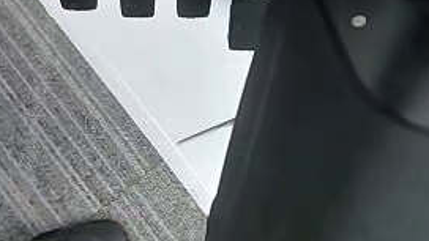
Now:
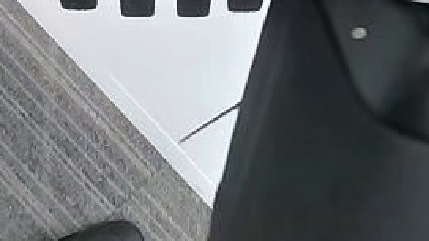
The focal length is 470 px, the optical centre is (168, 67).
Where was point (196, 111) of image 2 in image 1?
[199, 112]
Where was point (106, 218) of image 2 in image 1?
[91, 216]
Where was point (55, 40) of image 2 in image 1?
[53, 17]
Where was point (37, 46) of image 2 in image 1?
[32, 22]
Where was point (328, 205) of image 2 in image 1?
on the gripper
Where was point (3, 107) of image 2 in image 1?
out of view
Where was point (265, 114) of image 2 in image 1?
on the gripper
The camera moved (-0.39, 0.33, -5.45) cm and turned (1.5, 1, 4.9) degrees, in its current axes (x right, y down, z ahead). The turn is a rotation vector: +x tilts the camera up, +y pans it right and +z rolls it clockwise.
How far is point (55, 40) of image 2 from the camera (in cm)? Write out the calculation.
Same point in image 1: (53, 17)
Lens distortion: small
Corrected for the turn = (53, 17) rotated by (-1.5, -1, -4.9) degrees = (41, 40)
Disparity in x = 41 - 55 = -14 px
Pixels from centre = 41 - 168 = -127 px
Depth = (focal length × move right - pixels from centre × move ahead) / disparity = (470 × (-0.39) - (-127) × (-5.45)) / (-14) = (-183.3 - 692.15) / (-14) = -875.45 / (-14) = 62.5 cm
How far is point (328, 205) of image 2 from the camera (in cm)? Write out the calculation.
Same point in image 1: it moves with the camera, so can't triangulate
Estimated depth ≈ 5.3 cm
